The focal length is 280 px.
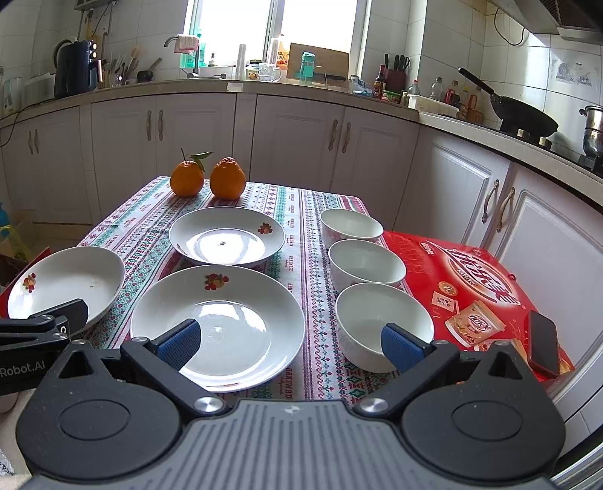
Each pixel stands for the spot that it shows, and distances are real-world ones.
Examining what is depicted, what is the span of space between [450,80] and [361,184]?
2.819ft

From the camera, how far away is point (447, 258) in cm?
54.4

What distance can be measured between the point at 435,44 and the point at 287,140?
42.31 inches

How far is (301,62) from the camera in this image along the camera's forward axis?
129.7cm

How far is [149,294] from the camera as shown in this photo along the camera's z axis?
0.941ft

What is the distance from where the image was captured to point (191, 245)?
42.5 cm

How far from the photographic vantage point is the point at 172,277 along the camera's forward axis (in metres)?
0.318

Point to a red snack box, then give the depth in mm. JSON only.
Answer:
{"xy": [470, 286], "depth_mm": 465}

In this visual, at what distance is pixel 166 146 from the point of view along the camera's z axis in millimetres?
1130

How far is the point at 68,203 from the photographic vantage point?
47.95 inches

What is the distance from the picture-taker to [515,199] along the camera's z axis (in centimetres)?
60.1

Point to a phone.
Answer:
(543, 343)

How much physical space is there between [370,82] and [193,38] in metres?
1.073

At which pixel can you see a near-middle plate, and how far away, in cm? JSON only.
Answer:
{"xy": [222, 320], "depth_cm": 31.3}

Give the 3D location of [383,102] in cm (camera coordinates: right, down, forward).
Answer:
(40.0, -67.9, 104.2)

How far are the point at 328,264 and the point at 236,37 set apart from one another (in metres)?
1.671

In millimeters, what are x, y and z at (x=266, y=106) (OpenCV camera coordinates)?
(-108, -648, 1074)

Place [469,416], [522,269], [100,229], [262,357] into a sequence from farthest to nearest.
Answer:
[522,269]
[100,229]
[262,357]
[469,416]

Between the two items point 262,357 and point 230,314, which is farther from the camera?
point 230,314

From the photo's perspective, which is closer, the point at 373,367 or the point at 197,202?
the point at 373,367
